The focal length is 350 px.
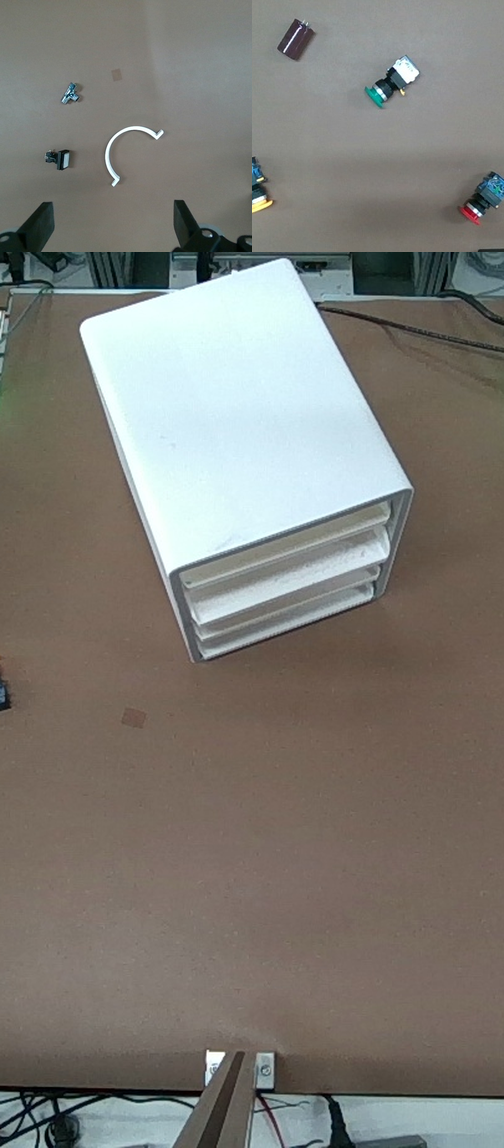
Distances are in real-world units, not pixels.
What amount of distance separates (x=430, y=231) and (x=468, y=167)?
117 mm

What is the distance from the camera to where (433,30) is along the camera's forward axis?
0.516 meters

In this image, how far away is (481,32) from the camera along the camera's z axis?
0.514 meters

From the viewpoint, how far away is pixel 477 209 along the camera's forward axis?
0.509 m

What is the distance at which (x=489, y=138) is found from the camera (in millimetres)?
525

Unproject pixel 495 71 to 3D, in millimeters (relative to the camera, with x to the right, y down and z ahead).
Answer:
(176, -81, 517)

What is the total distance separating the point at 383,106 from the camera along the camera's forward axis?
52.7 centimetres

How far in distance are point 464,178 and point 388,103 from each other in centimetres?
16.4

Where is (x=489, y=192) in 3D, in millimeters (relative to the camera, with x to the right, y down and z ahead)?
(164, 98, 501)

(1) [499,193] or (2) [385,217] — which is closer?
(1) [499,193]

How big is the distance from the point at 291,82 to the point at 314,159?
0.121 m

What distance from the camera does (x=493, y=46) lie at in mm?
515

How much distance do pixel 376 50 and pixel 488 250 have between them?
355 mm

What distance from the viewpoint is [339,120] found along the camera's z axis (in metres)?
0.532

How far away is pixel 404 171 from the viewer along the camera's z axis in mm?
534

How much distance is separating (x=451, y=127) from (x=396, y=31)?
165 mm

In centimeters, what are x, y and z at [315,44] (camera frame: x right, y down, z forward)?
(-9.1, -12.0, 52.4)

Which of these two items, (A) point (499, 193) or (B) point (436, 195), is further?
(B) point (436, 195)

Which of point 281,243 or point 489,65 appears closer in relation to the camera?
point 489,65

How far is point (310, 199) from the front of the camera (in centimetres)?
54.3

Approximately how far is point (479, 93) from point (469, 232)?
0.712ft
